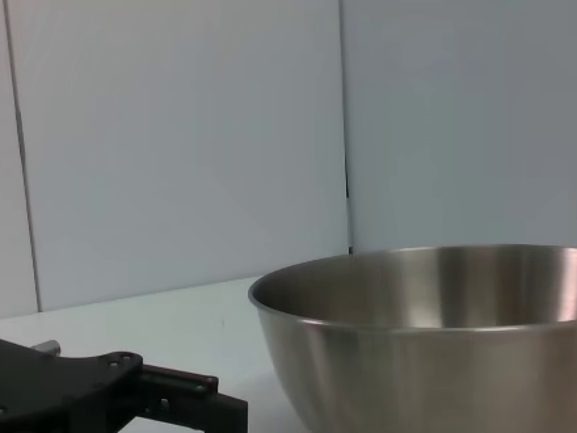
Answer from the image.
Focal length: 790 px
the spot at pixel (26,78) distance from lens: 0.791 m.
bowl (x, y): (468,360)
the spot at pixel (365,110) observed depth: 0.955 m.
